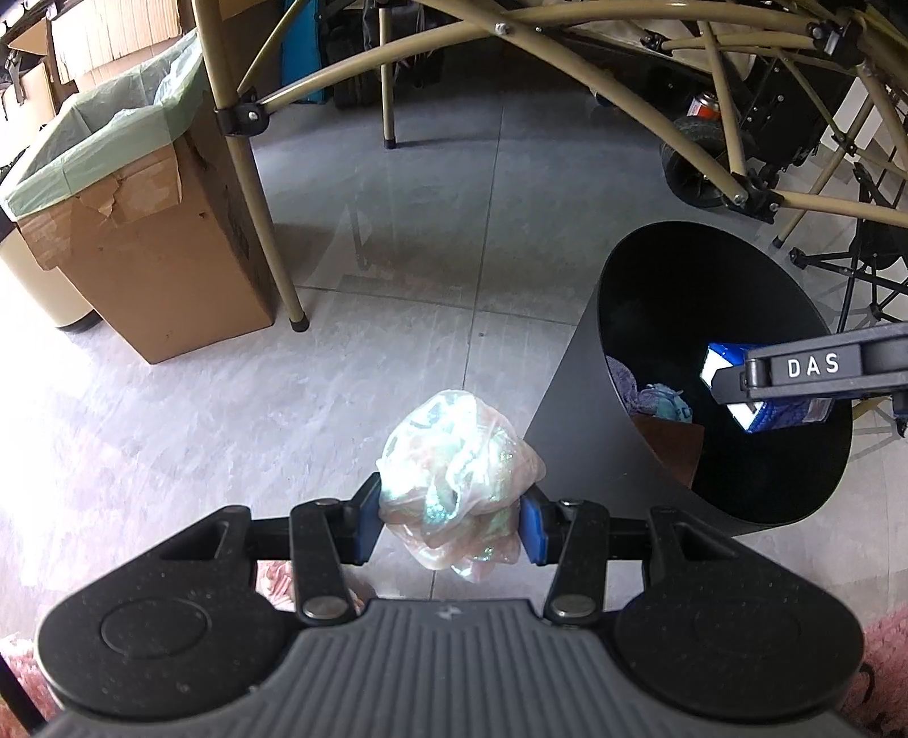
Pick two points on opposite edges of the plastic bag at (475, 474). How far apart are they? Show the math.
True size ≈ 5.0 cm
Edge pixels: (403, 540), (518, 437)
Size in pixels = sqrt((518 - 403)^2 + (540 - 437)^2) = 154 px
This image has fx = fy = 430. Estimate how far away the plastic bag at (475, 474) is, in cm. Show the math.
Distance from the camera = focal length * true size / size in pixels = 430 * 5.0 / 154 = 14.0 cm
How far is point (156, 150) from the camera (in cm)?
24.6
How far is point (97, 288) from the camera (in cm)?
34.1
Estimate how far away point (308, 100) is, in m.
0.792
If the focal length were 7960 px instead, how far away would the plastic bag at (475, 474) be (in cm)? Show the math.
Distance from the camera = focal length * true size / size in pixels = 7960 * 5.0 / 154 = 258.4 cm
